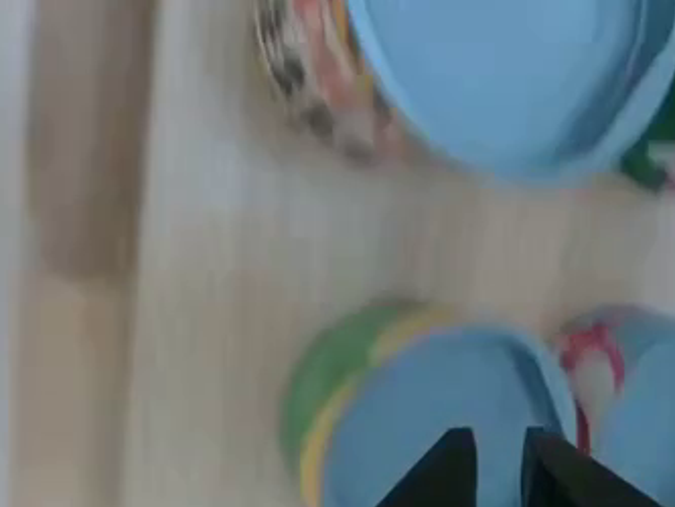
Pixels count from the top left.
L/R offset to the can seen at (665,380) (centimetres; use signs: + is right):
+5.3
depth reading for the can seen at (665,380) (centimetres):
18.1
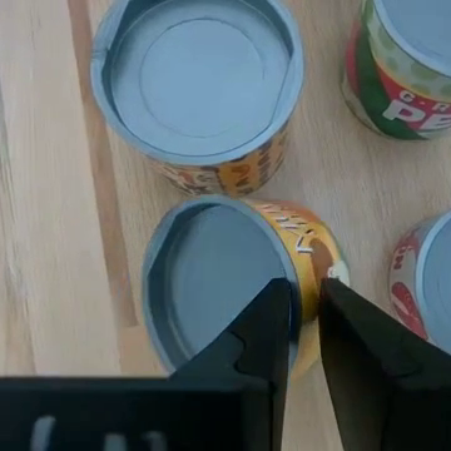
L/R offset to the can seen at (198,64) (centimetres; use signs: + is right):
-3.2
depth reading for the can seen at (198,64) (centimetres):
13.1
